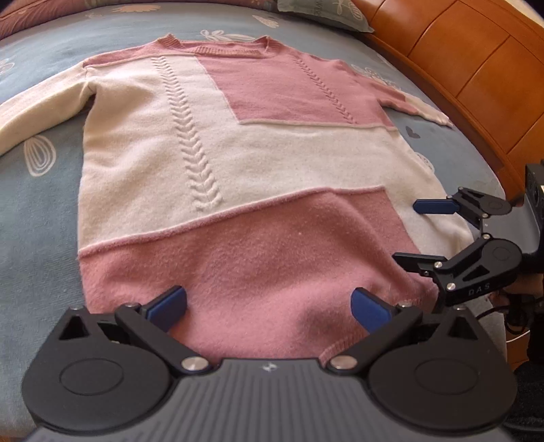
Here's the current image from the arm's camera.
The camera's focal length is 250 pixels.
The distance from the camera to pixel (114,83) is 0.193 m.
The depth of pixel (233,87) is 0.282 m.
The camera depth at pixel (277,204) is 0.199 m.
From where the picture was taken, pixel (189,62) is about 0.295 m away.
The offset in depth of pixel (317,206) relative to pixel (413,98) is -0.315 m.
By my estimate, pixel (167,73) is 0.265 m from the camera.
